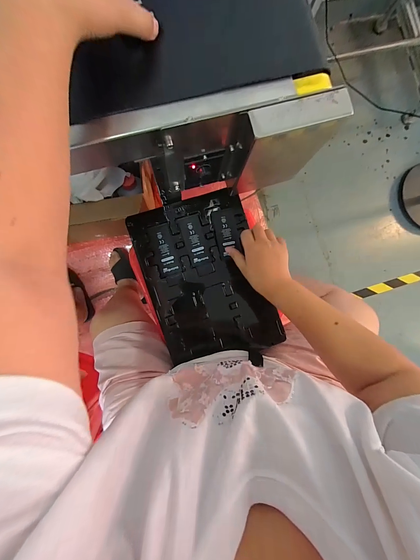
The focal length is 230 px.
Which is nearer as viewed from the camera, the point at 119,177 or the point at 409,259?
the point at 119,177

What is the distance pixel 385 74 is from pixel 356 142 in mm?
382

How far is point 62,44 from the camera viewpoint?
0.170m

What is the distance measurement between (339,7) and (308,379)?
1622 mm

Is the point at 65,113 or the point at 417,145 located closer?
the point at 65,113

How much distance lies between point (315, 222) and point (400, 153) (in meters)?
0.550

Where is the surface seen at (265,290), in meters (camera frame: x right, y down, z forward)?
(0.090, 0.017, 0.380)

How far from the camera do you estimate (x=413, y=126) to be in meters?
1.129

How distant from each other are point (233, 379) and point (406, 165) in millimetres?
1411

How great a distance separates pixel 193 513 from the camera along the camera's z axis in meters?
0.149

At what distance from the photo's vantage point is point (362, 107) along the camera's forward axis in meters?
1.111

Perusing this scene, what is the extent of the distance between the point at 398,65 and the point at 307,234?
35.13 inches

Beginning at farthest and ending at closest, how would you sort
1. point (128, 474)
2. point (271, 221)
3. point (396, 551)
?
point (271, 221) > point (128, 474) > point (396, 551)

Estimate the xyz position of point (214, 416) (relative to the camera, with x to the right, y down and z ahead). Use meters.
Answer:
(0.004, 0.120, 0.206)

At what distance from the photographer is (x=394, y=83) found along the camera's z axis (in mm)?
1123

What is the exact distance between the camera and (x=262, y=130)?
258 mm

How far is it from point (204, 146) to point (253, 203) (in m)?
0.605

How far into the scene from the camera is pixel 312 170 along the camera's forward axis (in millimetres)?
1066

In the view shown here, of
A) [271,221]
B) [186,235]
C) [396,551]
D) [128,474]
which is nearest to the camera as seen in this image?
[396,551]

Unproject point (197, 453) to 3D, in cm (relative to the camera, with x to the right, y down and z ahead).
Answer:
(-0.9, 13.0, 17.4)

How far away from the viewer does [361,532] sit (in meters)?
0.137

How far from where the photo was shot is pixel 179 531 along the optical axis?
13.5 cm

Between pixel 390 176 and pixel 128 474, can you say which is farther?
pixel 390 176
